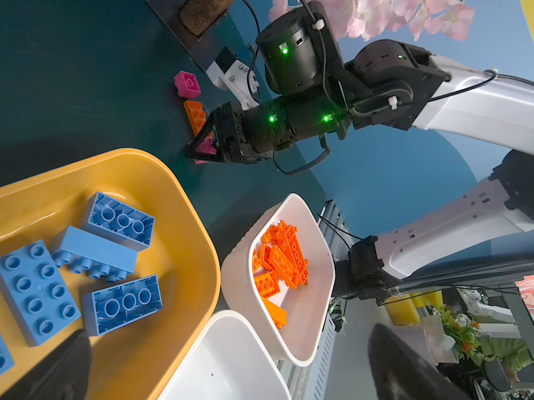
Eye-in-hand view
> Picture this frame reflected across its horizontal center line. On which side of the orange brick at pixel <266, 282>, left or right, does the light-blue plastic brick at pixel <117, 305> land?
Left
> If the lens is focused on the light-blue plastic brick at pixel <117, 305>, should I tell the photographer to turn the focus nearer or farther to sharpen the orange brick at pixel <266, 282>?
Farther
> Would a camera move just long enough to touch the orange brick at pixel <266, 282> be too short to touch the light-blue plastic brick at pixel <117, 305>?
No
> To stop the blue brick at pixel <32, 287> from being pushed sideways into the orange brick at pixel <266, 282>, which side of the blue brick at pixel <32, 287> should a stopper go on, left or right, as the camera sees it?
Right
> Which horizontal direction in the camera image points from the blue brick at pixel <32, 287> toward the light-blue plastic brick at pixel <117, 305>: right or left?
Right
